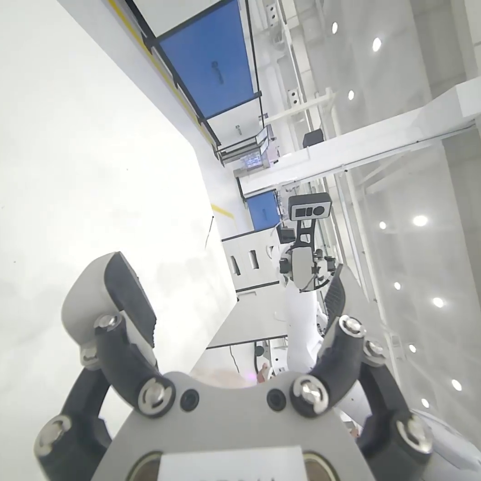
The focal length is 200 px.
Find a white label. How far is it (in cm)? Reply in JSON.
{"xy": [265, 463], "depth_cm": 4.7}
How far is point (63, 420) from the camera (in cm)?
6.4
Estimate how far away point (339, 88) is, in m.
3.912
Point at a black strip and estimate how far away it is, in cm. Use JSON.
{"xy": [257, 95], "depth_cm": 259.2}
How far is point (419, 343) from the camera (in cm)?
358.0
